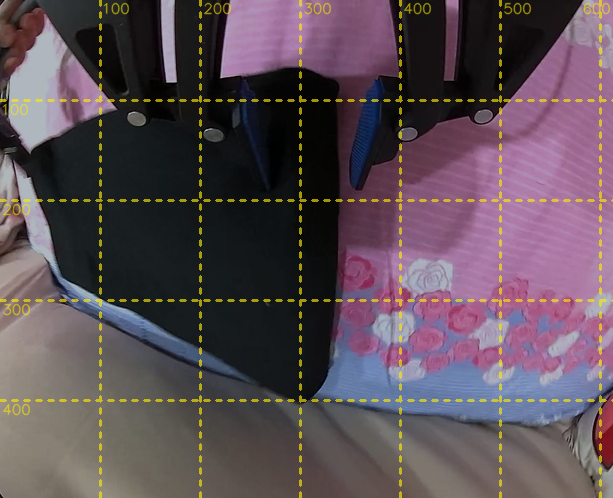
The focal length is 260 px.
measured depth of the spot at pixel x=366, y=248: 0.17 m
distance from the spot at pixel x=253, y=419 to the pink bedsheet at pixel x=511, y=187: 0.28 m
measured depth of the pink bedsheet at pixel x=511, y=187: 0.12 m
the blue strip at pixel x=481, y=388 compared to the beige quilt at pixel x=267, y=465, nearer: The beige quilt
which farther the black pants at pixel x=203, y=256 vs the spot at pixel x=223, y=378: The spot at pixel x=223, y=378
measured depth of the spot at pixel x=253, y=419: 0.22 m
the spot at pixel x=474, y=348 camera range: 0.18 m
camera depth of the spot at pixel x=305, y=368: 0.17 m
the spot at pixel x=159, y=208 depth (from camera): 0.15 m
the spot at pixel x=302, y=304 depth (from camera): 0.15 m
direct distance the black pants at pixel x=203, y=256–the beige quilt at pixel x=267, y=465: 0.18 m
